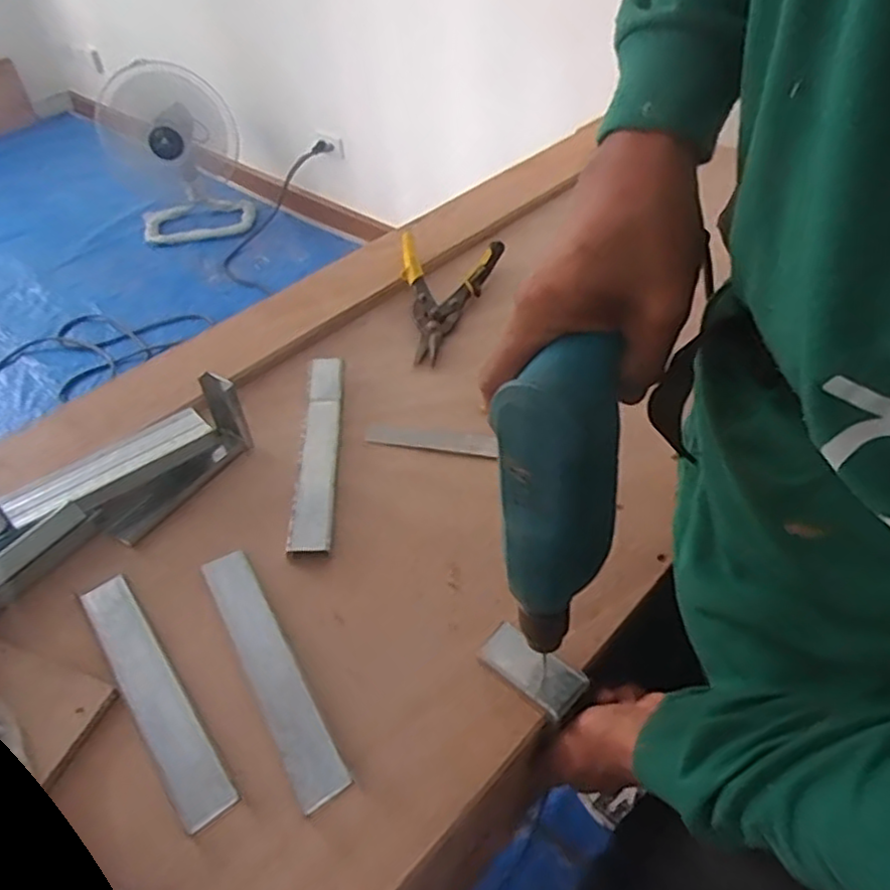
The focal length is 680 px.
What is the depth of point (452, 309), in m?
0.82
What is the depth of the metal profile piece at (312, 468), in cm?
67.4
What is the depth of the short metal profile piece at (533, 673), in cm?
49.5
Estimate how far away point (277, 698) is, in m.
0.51
